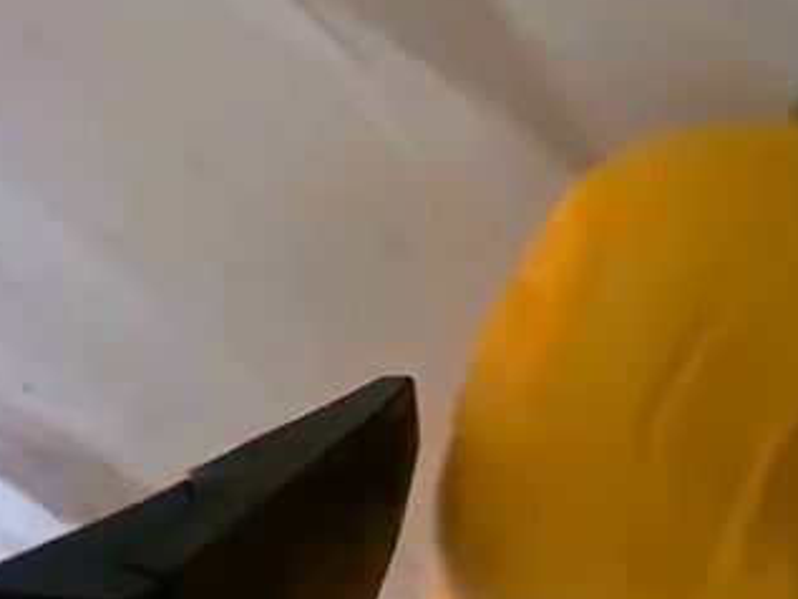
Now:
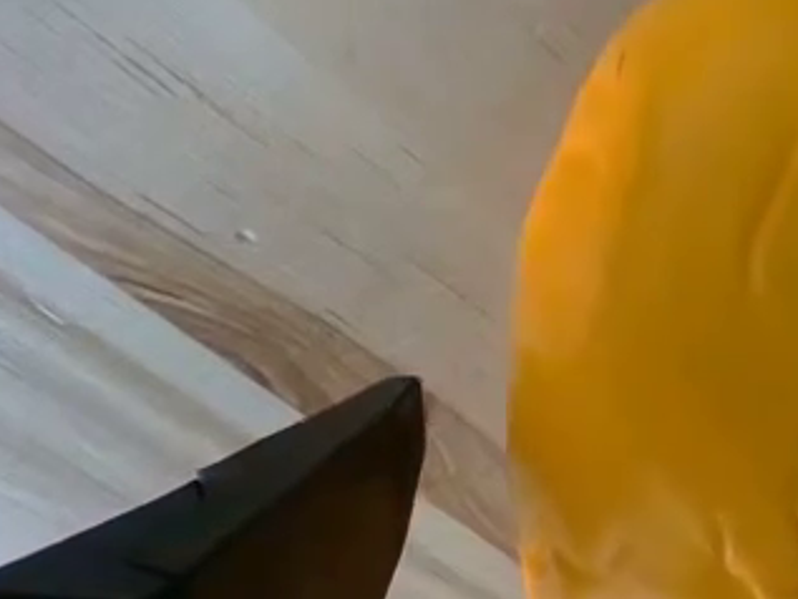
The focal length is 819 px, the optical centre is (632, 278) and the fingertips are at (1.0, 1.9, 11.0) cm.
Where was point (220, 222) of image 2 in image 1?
[12, 375]
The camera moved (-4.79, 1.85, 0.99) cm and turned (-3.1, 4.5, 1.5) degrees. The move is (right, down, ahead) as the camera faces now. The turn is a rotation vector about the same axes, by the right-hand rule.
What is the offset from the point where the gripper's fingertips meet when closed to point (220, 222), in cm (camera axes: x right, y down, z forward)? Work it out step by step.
Same point in image 1: (12, 375)
Lens distortion: small
With the camera's turn undone = (12, 375) rotated by (3.1, -4.5, -1.5) degrees = (-89, 353)
Shift in x = -89 - 220 = -309 px
Pixels from centre = -89 - 632 = -721 px
Depth = (focal length * move right - pixels from centre * move ahead) / shift = (819 * (-4.79) - (-721) * 0.99) / (-309) = (-3923.01 - (-713.79)) / (-309) = -3209.22 / (-309) = 10.4 cm
Right of the camera = (x - centre x) * depth / focal length = (220 - 632) * 10.4 / 819 = -5.2 cm
Down from the camera = (y - centre y) * depth / focal length = (222 - 278) * 10.4 / 819 = -0.7 cm
From the fingertips = (right, down, depth) - fingertips = (-5.2, -0.7, 10.4) - (1.0, 1.9, 11.0) = (-6.2, -2.6, -0.6) cm
If I closed now, would that point be between the fingertips? no
